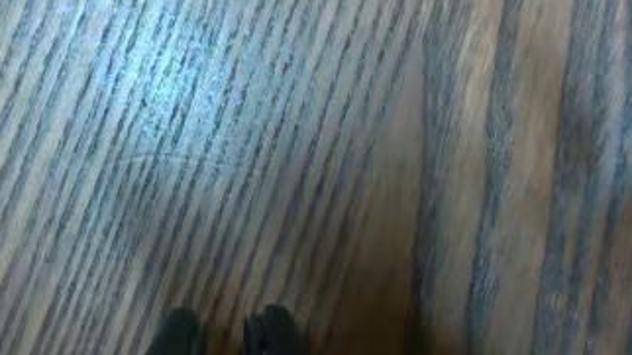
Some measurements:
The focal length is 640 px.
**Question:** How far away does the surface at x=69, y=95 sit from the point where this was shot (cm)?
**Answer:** About 10.9 centimeters.

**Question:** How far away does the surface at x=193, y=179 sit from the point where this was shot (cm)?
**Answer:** About 11.1 centimeters.

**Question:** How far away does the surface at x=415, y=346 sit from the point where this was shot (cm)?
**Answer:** About 11.4 centimeters.

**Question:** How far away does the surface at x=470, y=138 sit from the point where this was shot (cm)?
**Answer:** About 11.5 centimeters.

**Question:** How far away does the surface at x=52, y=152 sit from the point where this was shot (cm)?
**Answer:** About 10.8 centimeters.

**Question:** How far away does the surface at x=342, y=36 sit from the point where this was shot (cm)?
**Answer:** About 11.4 centimeters.

